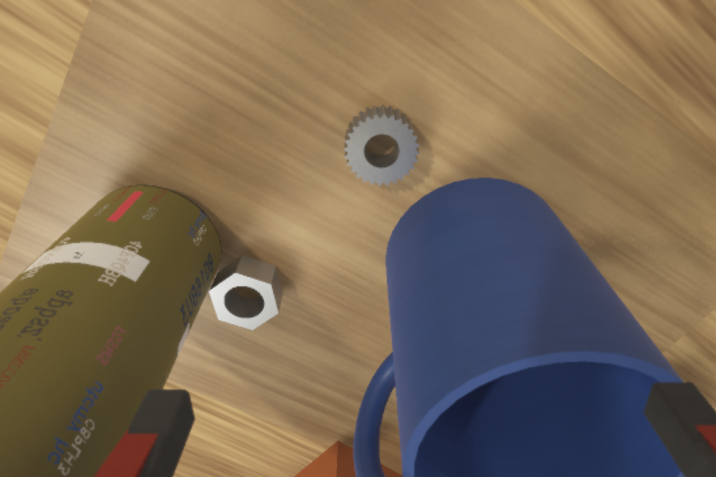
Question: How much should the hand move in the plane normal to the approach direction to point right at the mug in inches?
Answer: right 1.9 inches, down 2.9 inches

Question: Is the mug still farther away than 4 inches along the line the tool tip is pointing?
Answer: no

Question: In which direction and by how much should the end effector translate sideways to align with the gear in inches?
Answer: left 0.1 inches

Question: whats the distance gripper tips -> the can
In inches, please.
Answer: about 3.2 inches

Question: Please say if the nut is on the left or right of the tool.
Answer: left

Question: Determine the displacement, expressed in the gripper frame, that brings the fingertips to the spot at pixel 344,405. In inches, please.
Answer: left 0.8 inches, down 4.9 inches, forward 4.6 inches

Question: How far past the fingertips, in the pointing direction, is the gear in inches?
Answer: about 4.1 inches

